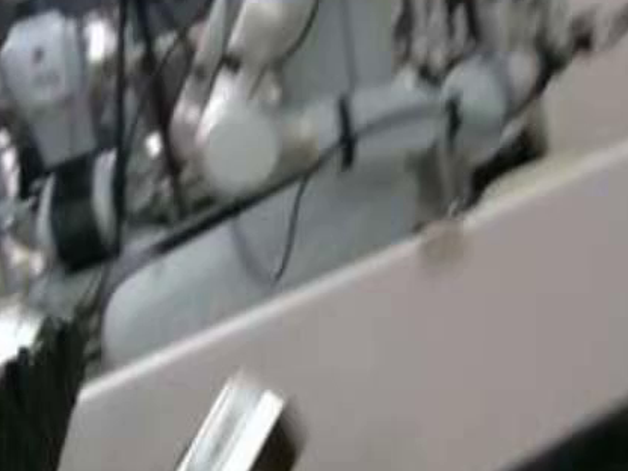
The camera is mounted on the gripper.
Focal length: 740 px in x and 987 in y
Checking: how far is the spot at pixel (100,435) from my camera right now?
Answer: About 63.1 centimetres.
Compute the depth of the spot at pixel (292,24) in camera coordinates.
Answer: About 97.0 centimetres.
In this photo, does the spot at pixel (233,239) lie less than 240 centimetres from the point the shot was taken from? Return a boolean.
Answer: True
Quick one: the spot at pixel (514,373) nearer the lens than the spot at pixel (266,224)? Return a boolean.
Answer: True
